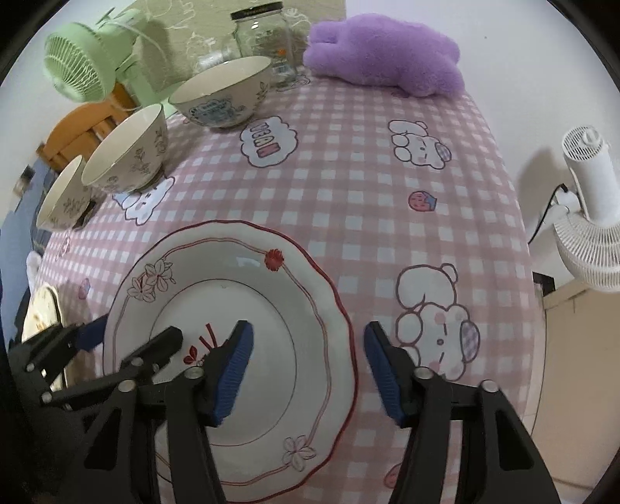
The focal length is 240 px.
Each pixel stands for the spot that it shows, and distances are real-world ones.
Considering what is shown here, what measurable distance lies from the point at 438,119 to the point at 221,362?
1.021 feet

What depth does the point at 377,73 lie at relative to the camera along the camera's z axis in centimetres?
22.6

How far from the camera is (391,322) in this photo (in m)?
0.140

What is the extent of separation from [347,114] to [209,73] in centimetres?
19.1

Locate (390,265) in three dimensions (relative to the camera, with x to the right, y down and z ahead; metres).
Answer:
(0.055, 0.000, 0.155)

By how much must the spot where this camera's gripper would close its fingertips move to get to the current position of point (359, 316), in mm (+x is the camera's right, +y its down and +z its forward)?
(31, -5, 16)

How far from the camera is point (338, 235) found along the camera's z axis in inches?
6.65

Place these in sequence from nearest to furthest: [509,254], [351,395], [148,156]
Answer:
[351,395], [509,254], [148,156]

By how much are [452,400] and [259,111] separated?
328mm

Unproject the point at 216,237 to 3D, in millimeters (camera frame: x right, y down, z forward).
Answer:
(-59, -18, 146)

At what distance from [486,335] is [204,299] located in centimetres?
19.7

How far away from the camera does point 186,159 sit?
0.235 m

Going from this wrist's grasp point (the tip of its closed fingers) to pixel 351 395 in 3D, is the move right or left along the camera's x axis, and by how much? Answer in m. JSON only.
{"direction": "right", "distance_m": 0.018}

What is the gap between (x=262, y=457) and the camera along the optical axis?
0.104 metres

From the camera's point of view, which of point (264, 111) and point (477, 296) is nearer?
point (477, 296)

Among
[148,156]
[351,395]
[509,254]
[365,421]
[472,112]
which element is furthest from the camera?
[472,112]

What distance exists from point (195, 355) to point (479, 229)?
23.4 centimetres

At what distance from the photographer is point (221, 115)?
198 mm

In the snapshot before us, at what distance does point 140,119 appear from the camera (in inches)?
7.96

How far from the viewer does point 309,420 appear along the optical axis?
10.1cm

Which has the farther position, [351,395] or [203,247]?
[203,247]

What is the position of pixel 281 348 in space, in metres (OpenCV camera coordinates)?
(-0.016, 0.048, 0.134)

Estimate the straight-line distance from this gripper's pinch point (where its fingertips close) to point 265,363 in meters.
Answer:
0.034

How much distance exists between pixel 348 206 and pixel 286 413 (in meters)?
0.149

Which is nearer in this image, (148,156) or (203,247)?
(203,247)

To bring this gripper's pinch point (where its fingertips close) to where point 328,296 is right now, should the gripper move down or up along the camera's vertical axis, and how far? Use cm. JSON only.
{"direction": "up", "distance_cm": 2.1}

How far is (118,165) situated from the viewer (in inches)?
6.19
